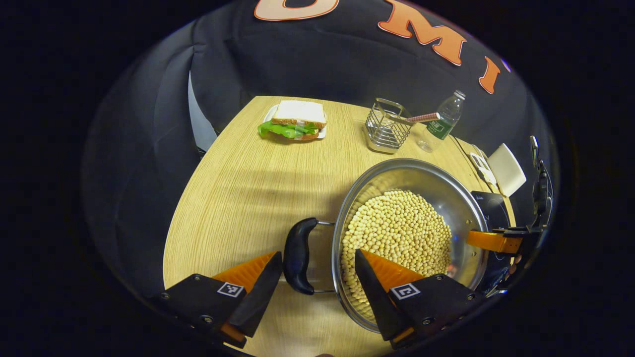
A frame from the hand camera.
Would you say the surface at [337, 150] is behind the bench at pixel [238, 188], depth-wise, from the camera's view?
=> Yes.
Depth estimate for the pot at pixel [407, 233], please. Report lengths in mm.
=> 191
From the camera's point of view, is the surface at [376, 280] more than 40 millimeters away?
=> Yes.
